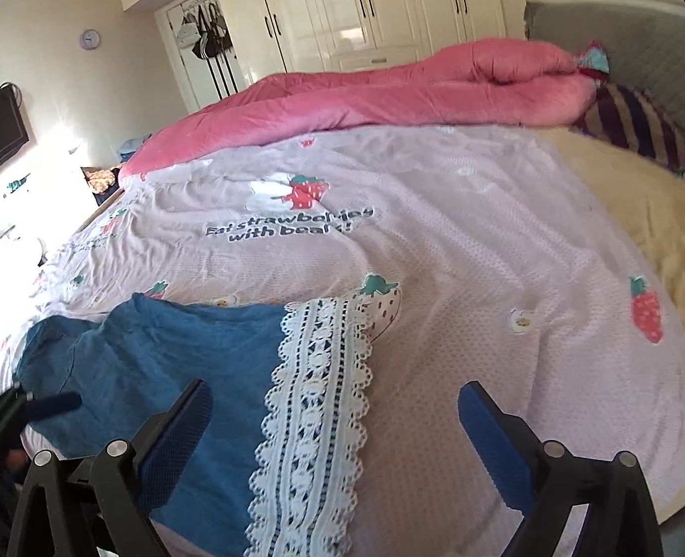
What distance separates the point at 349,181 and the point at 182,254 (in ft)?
0.895

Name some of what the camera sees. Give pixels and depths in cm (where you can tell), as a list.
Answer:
- pink duvet (388, 100): 63.7 cm
- lace hem (314, 429)
- pale pink strawberry-print cover (464, 280): 25.4 cm
- striped pillow (638, 125)
- blue cloth (178, 364): 23.0 cm

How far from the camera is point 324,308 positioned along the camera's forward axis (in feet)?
0.704

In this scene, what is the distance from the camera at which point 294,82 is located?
1330 mm

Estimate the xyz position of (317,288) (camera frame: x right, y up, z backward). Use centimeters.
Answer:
(-2.4, -1.0, -28.8)

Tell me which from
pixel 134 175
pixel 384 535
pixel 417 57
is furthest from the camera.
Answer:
pixel 417 57

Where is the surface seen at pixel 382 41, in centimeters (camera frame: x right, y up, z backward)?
(34.6, 199.3, -198.8)

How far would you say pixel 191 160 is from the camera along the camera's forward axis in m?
0.764

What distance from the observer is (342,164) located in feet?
1.648

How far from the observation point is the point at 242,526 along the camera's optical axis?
13.7cm

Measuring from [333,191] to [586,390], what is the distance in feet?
1.303

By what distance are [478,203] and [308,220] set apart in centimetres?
21.8

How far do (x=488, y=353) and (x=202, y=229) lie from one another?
1.449 ft

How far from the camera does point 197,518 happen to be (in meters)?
0.143

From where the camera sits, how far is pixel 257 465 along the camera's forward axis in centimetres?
15.9

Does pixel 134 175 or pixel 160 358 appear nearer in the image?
pixel 160 358

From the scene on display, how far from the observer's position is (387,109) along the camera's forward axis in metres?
0.638

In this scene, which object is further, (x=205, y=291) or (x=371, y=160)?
(x=371, y=160)
